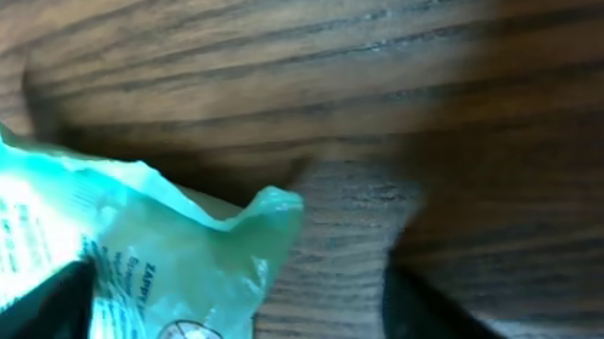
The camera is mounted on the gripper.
the teal pouch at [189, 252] in-plane gripper correction	Left: 9 mm; up: 13 mm.
the teal pouch depth from viewpoint	85 mm.
